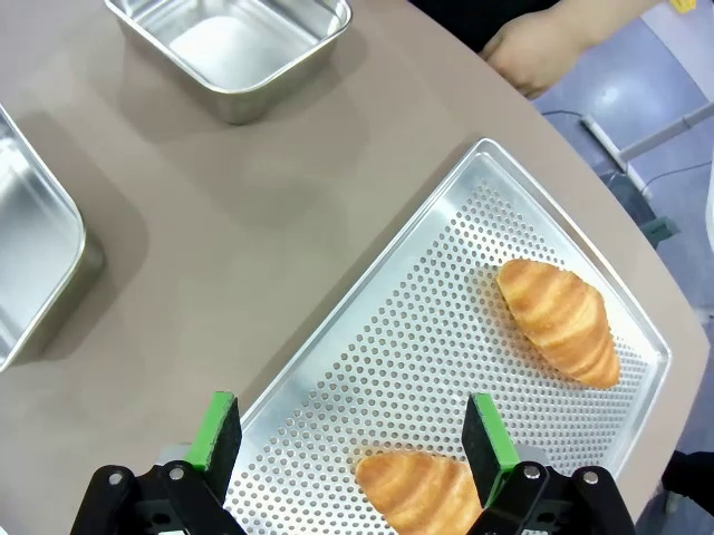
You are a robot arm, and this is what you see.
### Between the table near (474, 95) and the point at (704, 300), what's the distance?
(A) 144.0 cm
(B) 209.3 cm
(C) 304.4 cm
B

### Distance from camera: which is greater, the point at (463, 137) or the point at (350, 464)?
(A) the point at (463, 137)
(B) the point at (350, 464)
A

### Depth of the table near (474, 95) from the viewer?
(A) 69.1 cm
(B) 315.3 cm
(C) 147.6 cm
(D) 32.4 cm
D

